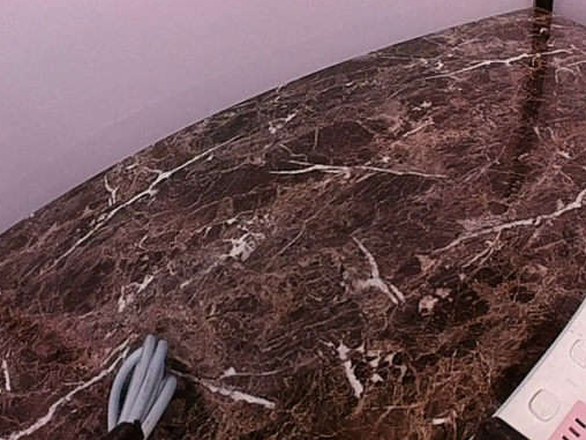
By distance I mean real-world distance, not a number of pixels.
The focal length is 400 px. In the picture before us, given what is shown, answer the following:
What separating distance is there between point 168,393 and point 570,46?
2.243 feet

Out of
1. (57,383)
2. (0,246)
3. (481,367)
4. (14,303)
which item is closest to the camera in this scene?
(481,367)

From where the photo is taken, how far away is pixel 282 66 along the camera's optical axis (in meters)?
0.534

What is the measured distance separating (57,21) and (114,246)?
28.1 cm

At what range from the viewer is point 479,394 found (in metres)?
0.206

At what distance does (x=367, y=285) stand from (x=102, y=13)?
42.5 cm

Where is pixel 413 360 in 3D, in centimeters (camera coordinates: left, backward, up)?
(-7.7, -23.3, -8.9)

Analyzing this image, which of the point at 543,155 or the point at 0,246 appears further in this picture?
the point at 0,246

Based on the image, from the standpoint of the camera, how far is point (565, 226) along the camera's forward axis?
0.269m

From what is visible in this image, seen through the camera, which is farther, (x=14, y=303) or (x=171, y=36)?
(x=171, y=36)

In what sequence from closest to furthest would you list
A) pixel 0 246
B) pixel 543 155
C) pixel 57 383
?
pixel 57 383 → pixel 543 155 → pixel 0 246

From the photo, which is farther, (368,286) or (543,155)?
(543,155)

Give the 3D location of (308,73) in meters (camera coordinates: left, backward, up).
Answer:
(-0.022, -0.555, 0.215)

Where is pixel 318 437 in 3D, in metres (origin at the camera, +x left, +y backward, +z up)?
(-0.015, -0.213, -0.130)

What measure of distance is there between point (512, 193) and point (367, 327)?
0.177 m

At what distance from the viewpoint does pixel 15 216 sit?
48.4 cm

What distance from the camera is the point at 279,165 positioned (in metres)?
0.399

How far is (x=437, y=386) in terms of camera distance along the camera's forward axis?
0.217 metres

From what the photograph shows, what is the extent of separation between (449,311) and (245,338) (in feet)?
0.474

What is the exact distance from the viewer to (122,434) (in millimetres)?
79

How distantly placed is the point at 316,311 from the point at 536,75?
1.389 feet

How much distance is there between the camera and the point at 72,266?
37.1 centimetres

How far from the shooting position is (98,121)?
1.548ft
